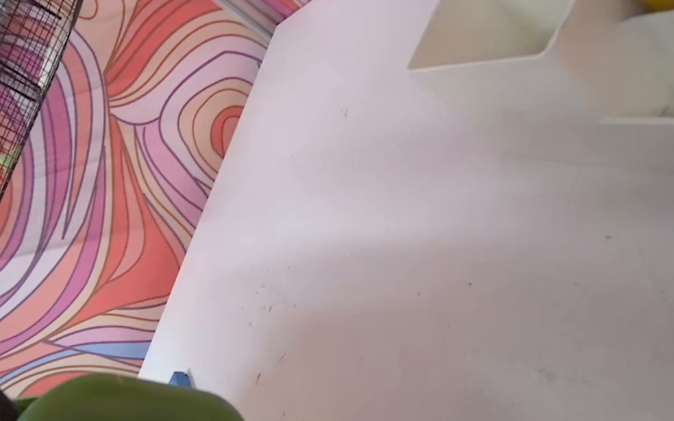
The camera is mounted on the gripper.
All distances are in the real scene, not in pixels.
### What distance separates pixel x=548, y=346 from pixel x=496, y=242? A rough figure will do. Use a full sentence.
A string stretched from pixel x=548, y=346 to pixel x=496, y=242 would measure 7 centimeters.

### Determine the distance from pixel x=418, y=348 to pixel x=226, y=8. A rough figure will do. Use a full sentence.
A string stretched from pixel x=418, y=348 to pixel x=226, y=8 would measure 69 centimeters.

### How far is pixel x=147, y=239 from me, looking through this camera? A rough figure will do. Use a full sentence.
The z-distance from the camera to pixel x=147, y=239 is 72 centimeters.

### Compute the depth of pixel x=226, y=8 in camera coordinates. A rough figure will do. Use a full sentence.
Pixel x=226, y=8 is at a depth of 80 centimeters.

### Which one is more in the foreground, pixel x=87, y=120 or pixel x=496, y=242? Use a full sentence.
Between pixel x=87, y=120 and pixel x=496, y=242, the lens is nearest to pixel x=496, y=242.

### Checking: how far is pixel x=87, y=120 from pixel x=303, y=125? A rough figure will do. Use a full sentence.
The 3D distance between pixel x=87, y=120 and pixel x=303, y=125 comes to 36 centimeters.

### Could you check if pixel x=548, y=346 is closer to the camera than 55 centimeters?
yes

